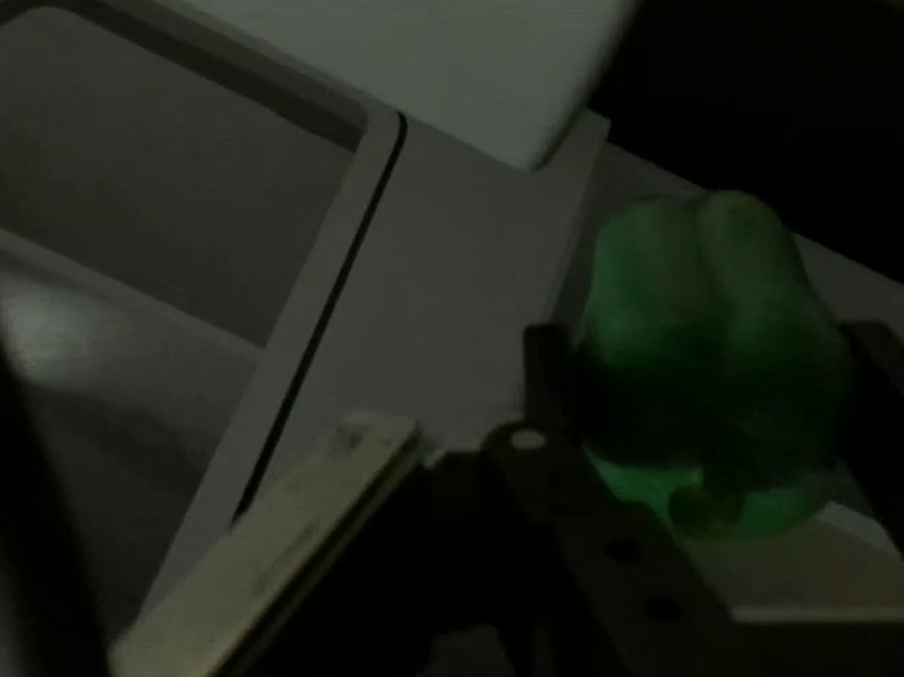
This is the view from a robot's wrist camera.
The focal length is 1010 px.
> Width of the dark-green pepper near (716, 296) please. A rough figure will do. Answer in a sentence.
A grasp on the dark-green pepper near (716, 296) requires a jaw opening of about 4 cm.
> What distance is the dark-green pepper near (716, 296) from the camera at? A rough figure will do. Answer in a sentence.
Along the camera's viewing axis, the dark-green pepper near (716, 296) is 16 cm out.
